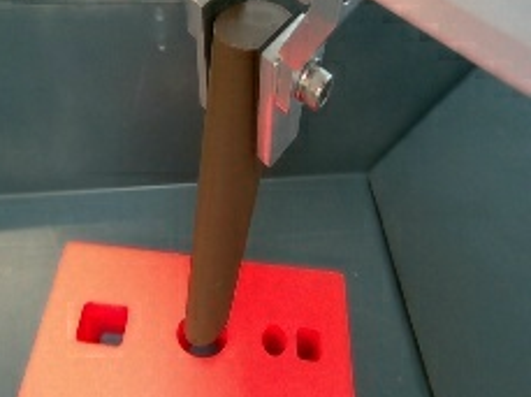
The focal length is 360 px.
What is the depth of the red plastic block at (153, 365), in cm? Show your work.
Physical size ≈ 23.0 cm
Endpoints: (28, 365), (351, 365)
Size in the image = 351 - 28 = 323 px
Distance from the camera = focal length · physical size / size in the image = 360 · 23.0 / 323 = 25.6 cm
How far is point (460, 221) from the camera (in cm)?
31.0
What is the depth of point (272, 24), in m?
0.13
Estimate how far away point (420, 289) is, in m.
0.32
